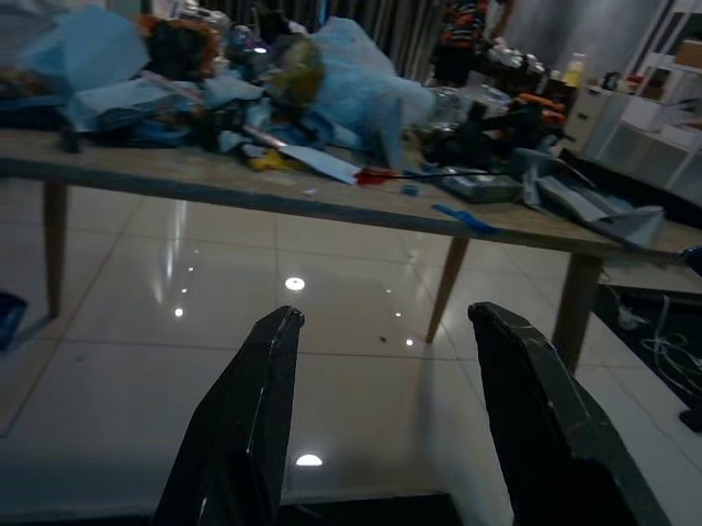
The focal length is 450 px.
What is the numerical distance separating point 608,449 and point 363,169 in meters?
0.48

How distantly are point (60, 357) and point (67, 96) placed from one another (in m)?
0.78

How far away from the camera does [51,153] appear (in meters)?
0.39

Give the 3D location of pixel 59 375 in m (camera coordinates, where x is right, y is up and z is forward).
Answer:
(-0.646, -0.249, 0.974)

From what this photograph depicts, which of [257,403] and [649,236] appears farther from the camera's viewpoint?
[649,236]

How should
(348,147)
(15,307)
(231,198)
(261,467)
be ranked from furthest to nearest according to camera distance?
(15,307), (348,147), (231,198), (261,467)

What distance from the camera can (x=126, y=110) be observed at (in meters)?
0.44

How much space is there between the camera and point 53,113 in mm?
426

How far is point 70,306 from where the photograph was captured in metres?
1.15

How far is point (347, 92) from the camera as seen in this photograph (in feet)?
1.87

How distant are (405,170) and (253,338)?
0.49m

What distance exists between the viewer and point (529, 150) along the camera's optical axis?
24.07 inches

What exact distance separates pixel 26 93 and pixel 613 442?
55.8 cm

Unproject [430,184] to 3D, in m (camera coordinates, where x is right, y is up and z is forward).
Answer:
(0.094, 0.096, 0.556)

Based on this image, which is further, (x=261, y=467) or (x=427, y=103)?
(x=427, y=103)

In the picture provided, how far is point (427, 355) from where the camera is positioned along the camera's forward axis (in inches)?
52.56

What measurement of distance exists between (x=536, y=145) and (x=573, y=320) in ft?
0.93

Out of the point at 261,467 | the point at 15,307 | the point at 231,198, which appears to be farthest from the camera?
the point at 15,307

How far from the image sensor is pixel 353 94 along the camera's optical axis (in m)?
0.57

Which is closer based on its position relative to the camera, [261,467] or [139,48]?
[261,467]

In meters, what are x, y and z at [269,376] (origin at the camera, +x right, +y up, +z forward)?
(-0.015, -0.020, 0.079)

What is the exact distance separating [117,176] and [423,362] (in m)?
1.07

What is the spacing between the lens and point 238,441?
2.68 inches
